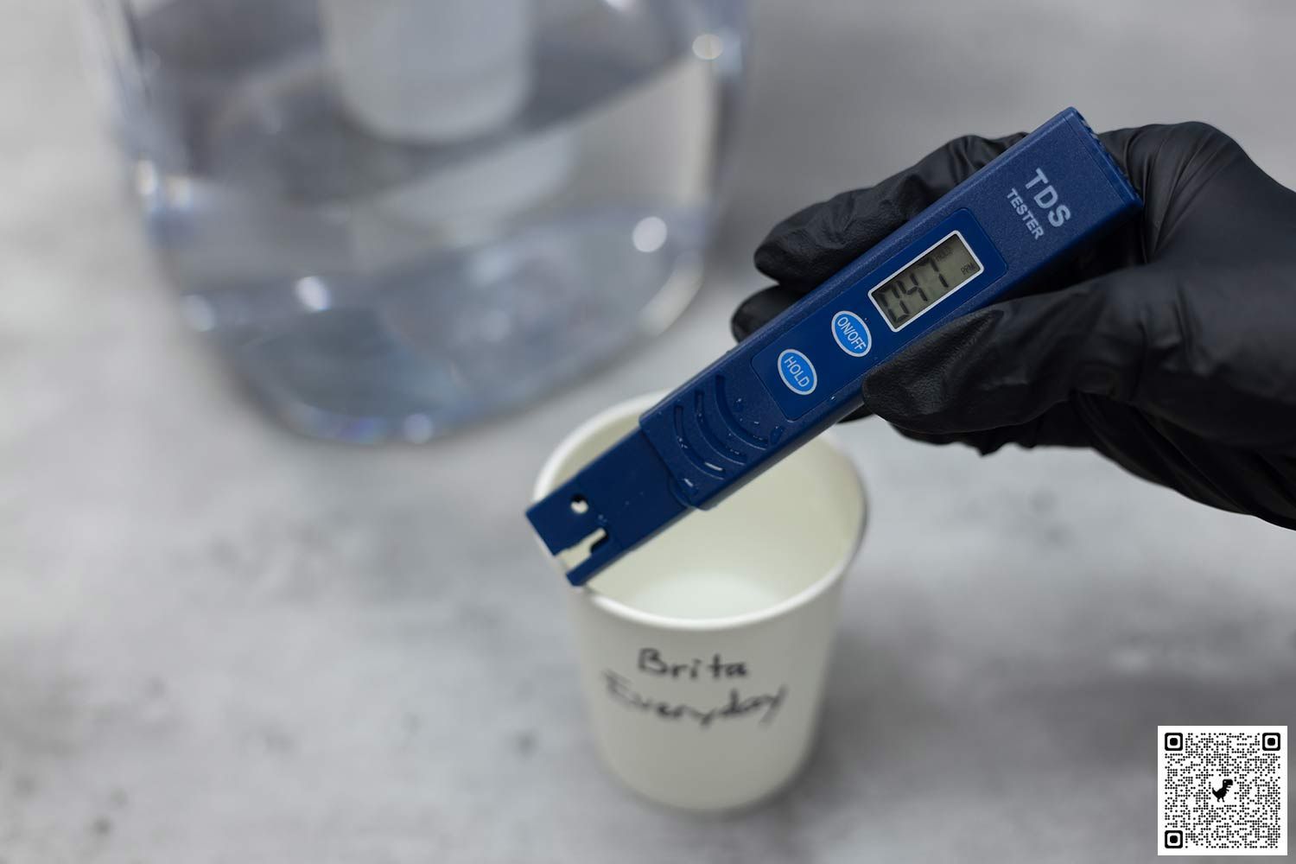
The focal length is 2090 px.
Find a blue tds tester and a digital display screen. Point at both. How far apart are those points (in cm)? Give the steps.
Blue tds tester: at (837, 342), depth ≈ 41.5 cm
Digital display screen: at (925, 282), depth ≈ 41.1 cm
Gap across the image ≈ 2.1 cm
Depth gap = 41.5 − 41.1 = 0.4 cm
Total distance = √(gap across the image² + depth gap²) = √(2.1² + 0.4²) = 2.1 cm
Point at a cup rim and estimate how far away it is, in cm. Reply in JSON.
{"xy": [671, 619], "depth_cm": 44.3}
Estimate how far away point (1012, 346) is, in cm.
40.0
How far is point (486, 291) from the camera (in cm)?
65.6
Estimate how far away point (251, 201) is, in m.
0.607
